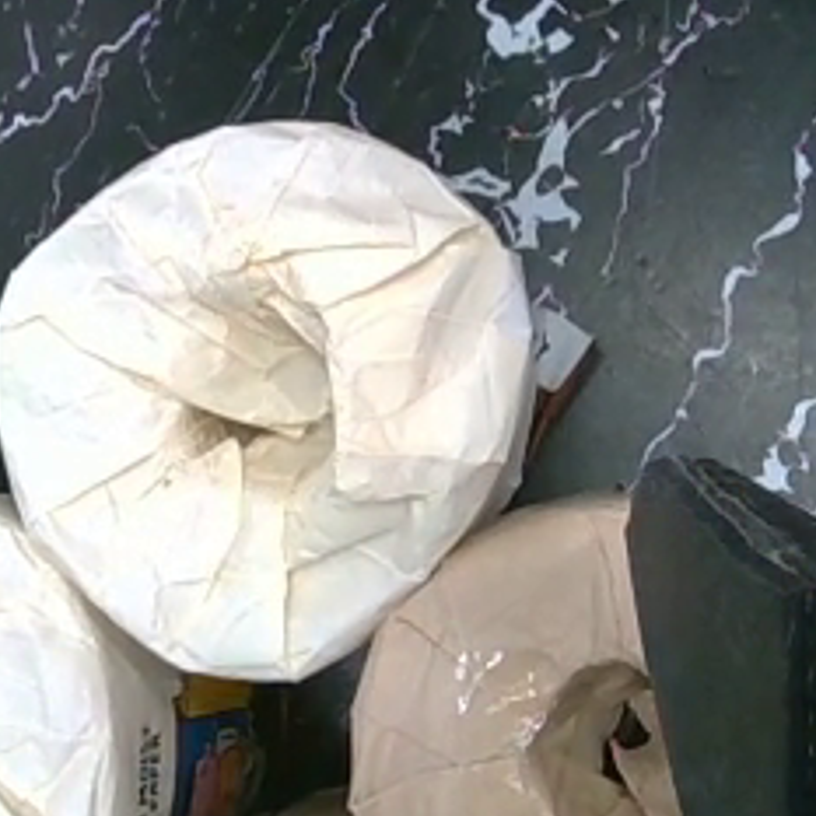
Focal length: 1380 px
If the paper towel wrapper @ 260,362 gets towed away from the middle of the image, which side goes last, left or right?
right
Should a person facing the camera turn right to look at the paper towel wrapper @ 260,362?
yes
